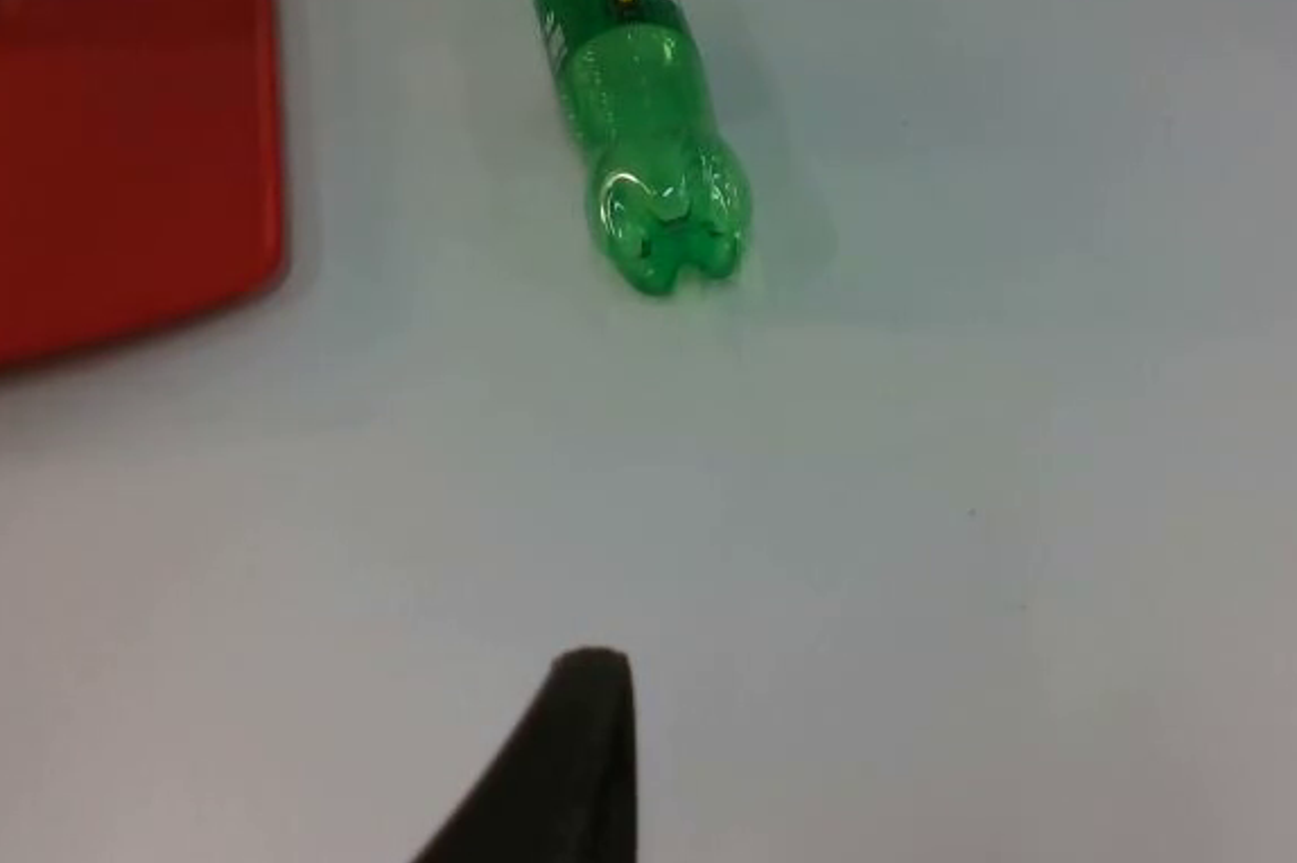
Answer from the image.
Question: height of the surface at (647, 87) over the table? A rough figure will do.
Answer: 51 millimetres.

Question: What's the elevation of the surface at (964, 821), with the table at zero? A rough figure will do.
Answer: 0 millimetres.

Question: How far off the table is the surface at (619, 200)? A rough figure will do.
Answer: 41 millimetres.

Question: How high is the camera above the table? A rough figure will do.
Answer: 379 millimetres.

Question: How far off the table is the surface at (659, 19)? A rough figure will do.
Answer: 56 millimetres.

